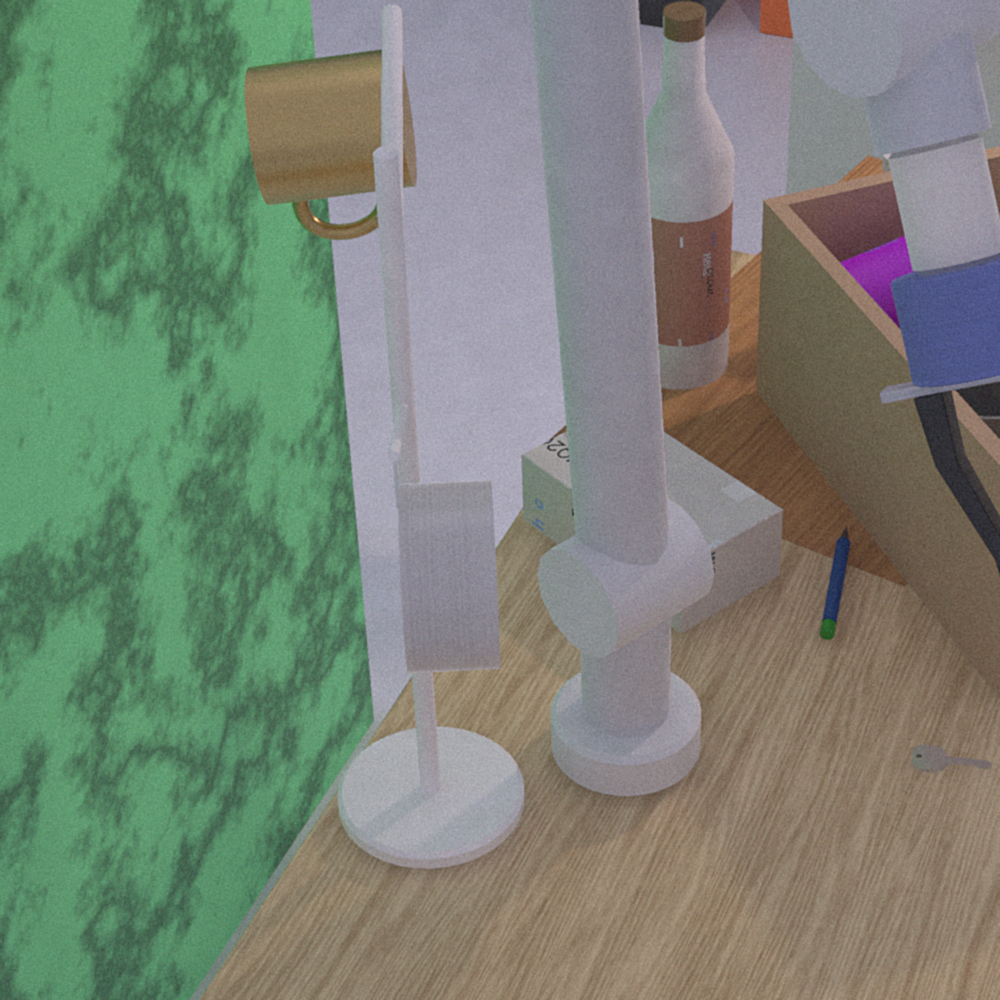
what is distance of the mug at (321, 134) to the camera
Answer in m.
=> 1.40 m.
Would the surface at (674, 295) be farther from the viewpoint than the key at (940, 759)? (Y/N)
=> Y.
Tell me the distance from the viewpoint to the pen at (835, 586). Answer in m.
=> 1.68 m.
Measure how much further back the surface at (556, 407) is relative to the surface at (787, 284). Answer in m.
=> 1.25 m.
